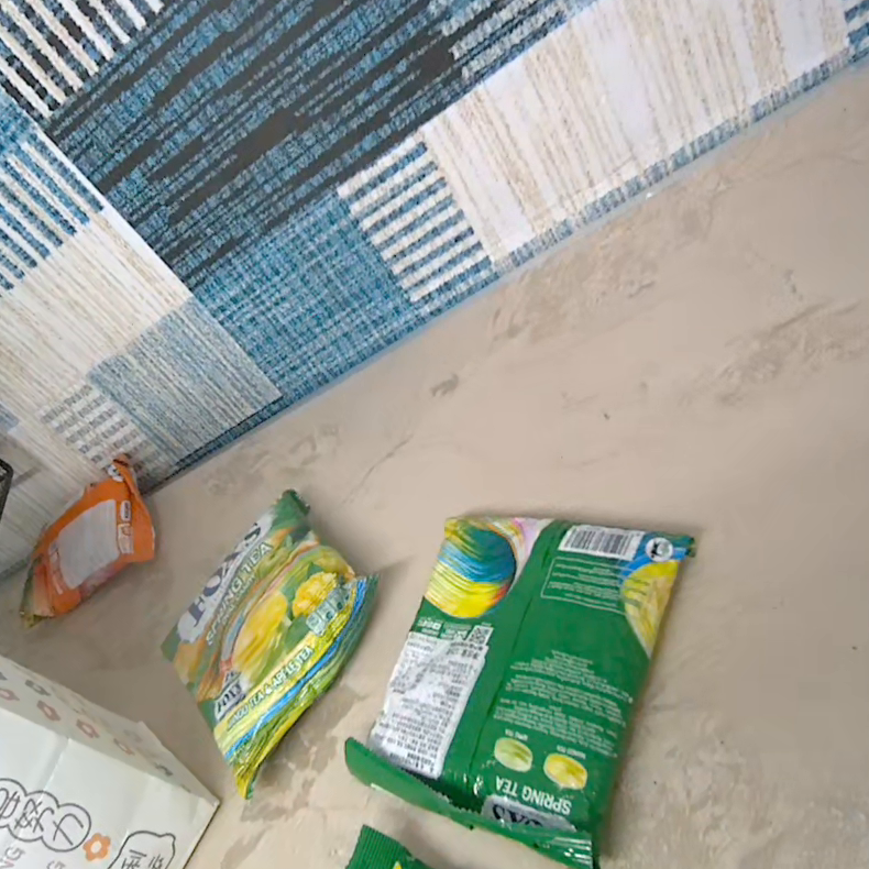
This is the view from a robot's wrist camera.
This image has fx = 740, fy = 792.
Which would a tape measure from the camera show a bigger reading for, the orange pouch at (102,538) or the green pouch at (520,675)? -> the orange pouch
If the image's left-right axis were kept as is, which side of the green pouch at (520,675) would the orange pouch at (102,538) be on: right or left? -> left
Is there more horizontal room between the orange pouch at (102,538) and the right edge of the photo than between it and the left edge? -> yes
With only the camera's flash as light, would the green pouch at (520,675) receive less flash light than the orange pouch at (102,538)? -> no
